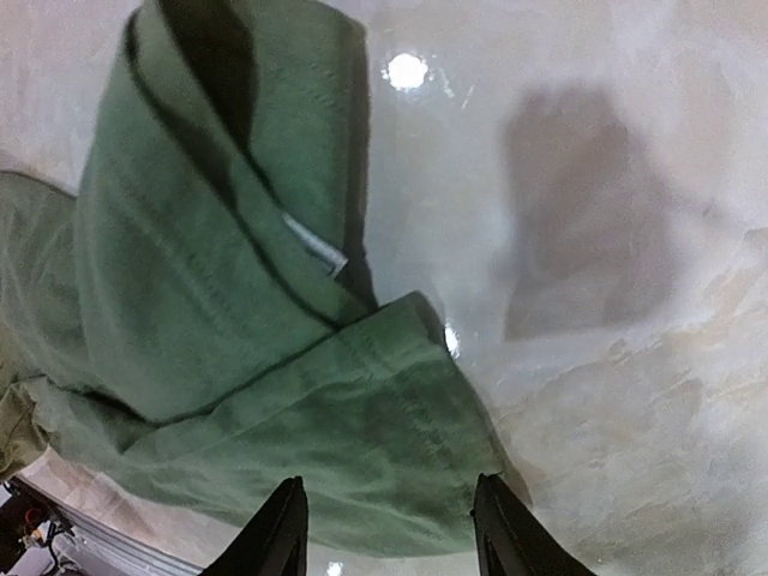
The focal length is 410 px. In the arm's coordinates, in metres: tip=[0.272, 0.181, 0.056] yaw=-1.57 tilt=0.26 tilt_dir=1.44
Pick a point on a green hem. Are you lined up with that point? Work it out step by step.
Green hem: at (361, 445)
Going straight down, the gripper lands at: (421, 399)
Gap right in the picture ~ -0.019 m
Gap up in the picture ~ -0.017 m
Picture right, in the arm's axes = (cos(yaw), sin(yaw)) = (cos(-1.57), sin(-1.57)) = (0.001, -1.000)
Picture up, in the arm's axes = (-sin(yaw), cos(yaw)) = (1.000, 0.001)
Move = gap right * picture right + gap up * picture up = -0.019 * (0.001, -1.000) + (-0.017) * (1.000, 0.001) = (-0.017, 0.019) m
Target = tip + move = (0.272, 0.181) + (-0.017, 0.019) = (0.255, 0.200) m
Length of the move = sqrt((-0.017)**2 + 0.019**2) = 0.025 m
Lined up (within 0.02 m)? 0.025 >= 0.02, so no
